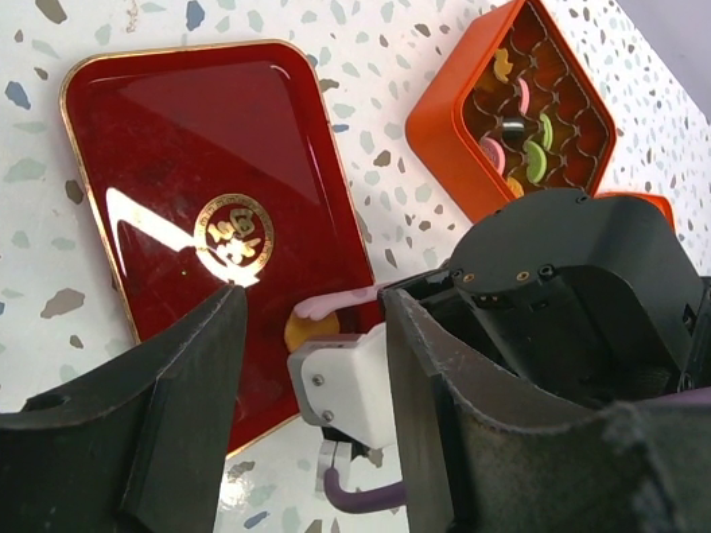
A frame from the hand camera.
* **tool tip to the red tray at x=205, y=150:** 21.3 centimeters.
* **the orange box at x=474, y=94 approach-axis distance ahead of gripper:** 28.6 centimeters.
* **the orange box at x=474, y=94 lateral side relative to the gripper:** Right.
